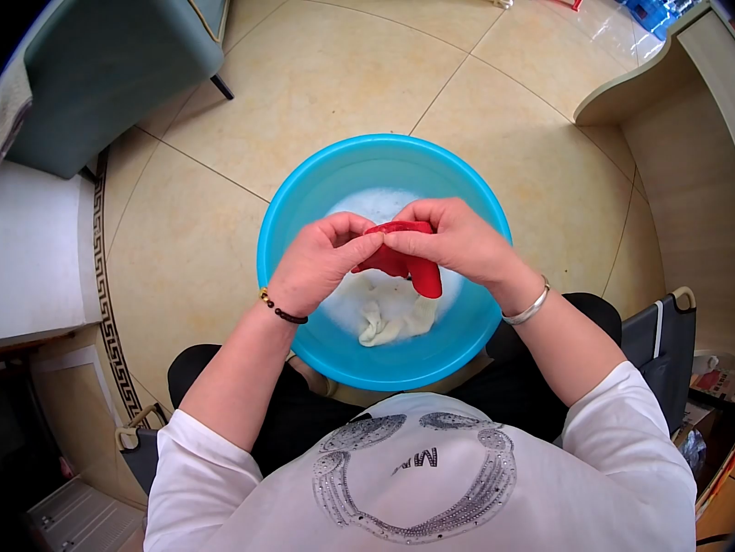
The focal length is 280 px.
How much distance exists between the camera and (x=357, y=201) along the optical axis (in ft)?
1.625

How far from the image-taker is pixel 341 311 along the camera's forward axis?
495 mm

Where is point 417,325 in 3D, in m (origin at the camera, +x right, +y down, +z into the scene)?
(0.085, 0.086, 0.480)

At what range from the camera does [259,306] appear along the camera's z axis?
240 mm

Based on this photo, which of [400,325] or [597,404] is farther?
[400,325]

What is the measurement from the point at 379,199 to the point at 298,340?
0.277 metres

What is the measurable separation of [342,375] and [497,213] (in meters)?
0.315

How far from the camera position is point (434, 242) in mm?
240

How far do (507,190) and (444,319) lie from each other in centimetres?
48.0

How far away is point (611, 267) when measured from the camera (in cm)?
70.2

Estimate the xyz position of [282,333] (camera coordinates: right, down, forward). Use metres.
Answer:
(-0.079, 0.053, 0.254)

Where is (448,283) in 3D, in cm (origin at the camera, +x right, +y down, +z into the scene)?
(14.3, 1.4, 49.0)

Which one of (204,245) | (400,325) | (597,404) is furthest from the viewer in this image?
(204,245)

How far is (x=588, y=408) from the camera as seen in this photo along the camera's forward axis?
0.648 feet

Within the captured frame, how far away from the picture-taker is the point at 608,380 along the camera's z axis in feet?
0.632

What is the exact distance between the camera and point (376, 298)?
19.38 inches

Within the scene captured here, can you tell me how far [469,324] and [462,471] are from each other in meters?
0.270

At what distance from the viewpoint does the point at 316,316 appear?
0.472m

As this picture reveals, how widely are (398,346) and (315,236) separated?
27.7 centimetres

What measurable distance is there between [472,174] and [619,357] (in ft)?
1.022

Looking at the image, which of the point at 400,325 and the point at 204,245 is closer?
the point at 400,325

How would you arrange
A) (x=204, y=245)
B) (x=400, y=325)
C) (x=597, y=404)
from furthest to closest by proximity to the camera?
(x=204, y=245) → (x=400, y=325) → (x=597, y=404)
